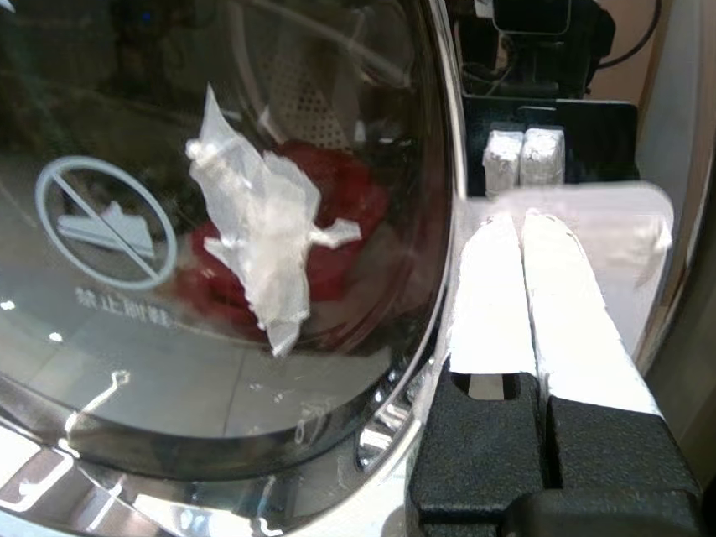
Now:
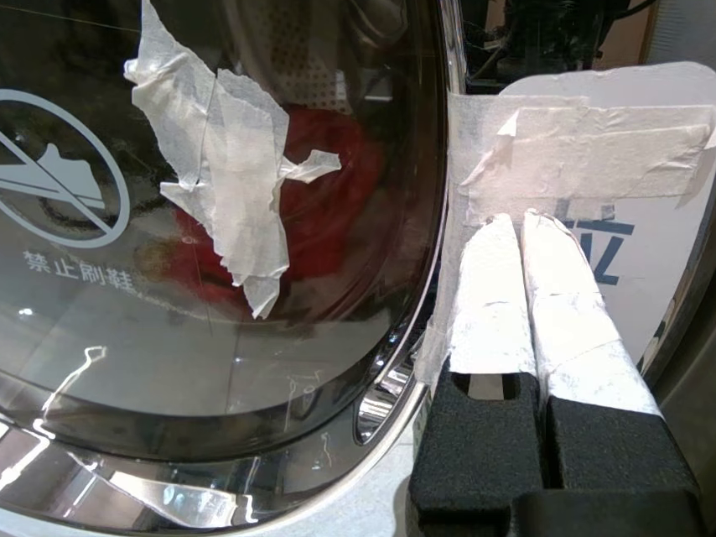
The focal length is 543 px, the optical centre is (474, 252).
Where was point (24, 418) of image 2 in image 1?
[51, 437]
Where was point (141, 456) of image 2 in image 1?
[158, 475]
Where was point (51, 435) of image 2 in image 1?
[76, 454]
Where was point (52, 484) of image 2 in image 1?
[74, 501]
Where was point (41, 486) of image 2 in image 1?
[64, 502]
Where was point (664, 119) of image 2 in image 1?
[622, 226]
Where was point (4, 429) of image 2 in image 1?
[36, 448]
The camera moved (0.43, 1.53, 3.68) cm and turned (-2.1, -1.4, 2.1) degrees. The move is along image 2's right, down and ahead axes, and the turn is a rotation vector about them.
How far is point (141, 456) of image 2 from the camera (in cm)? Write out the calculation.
Match in image 1: (158, 475)
Lens distortion: small
Without the rotation = (158, 475) rotated by (2.1, 1.4, -2.1) degrees = (188, 460)
Shift in x = 188 - 141 = 47 px
Pixels from centre = 188 - 474 = -286 px
Depth = (focal length * move right - pixels from centre * move ahead) / shift = (543 * 0.43 - (-286) * 3.68) / 47 = (233.49 - (-1052.48)) / 47 = 1285.97 / 47 = 27.4 cm
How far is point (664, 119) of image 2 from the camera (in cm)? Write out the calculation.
Match in image 1: (622, 226)
Lens distortion: small
Without the rotation = (622, 226) rotated by (2.1, 1.4, -2.1) degrees = (635, 200)
Shift in y = 200 - 119 = 81 px
Pixels from centre = 200 - 252 = -52 px
Depth = (focal length * move down - pixels from centre * move ahead) / shift = (543 * 1.53 - (-52) * 3.68) / 81 = (830.79 - (-191.36)) / 81 = 1022.15 / 81 = 12.6 cm
